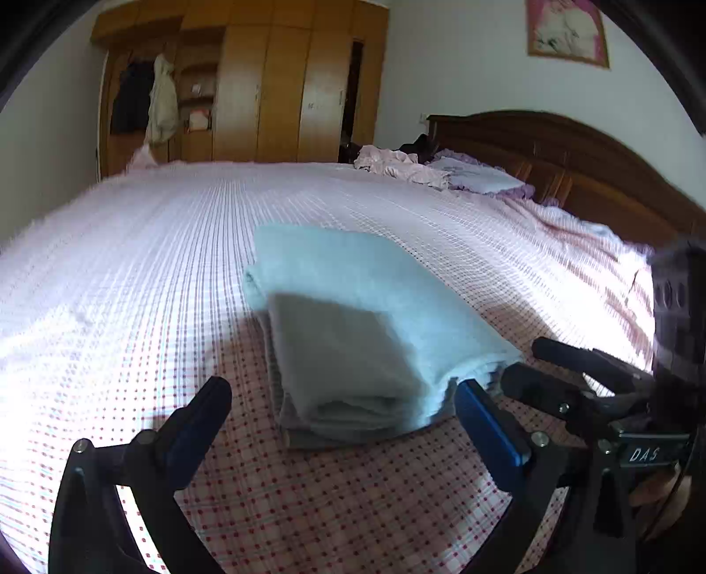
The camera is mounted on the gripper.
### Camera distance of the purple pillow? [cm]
120.0 cm.

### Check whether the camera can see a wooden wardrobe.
Yes.

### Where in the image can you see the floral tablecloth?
I can't tell, because I don't see any floral tablecloth.

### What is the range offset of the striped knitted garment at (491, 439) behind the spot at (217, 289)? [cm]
This image doesn't seem to have a striped knitted garment in it.

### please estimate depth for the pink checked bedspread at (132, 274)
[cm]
20.3 cm.

